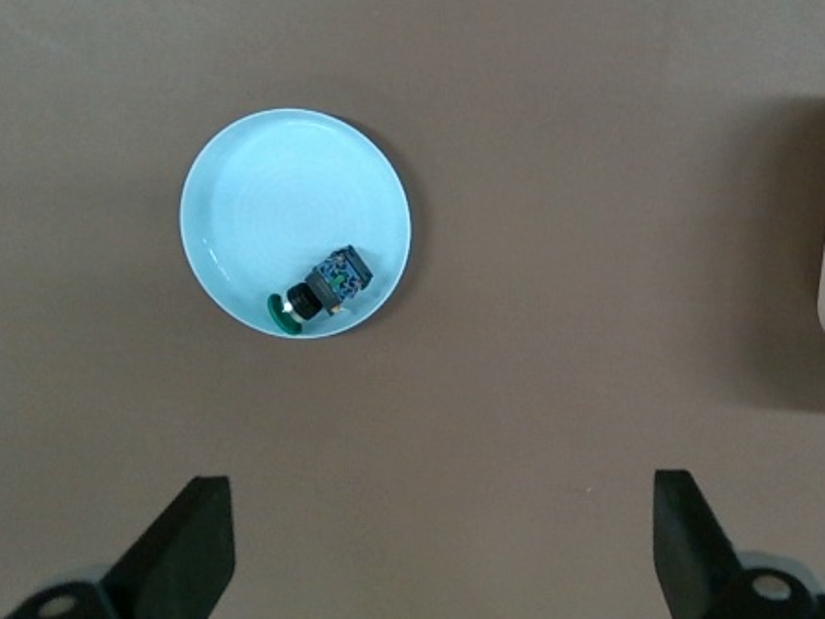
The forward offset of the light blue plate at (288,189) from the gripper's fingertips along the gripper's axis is forty-one centimetres.
